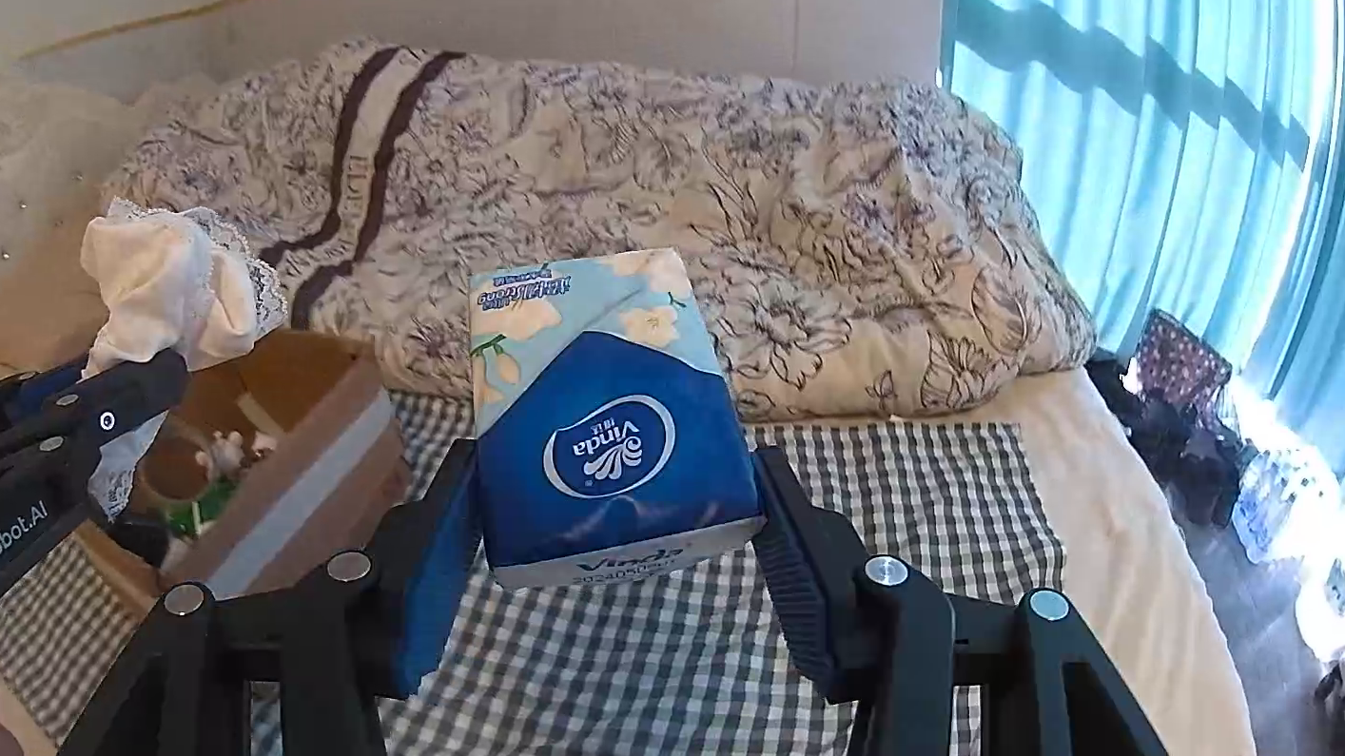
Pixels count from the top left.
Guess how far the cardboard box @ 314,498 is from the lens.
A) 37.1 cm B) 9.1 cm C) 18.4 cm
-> A
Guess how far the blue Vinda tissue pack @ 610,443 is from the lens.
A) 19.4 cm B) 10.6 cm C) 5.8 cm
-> B
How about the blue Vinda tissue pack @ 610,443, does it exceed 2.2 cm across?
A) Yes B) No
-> A
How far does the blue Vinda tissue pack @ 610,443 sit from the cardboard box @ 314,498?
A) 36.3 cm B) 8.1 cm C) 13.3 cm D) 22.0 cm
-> A
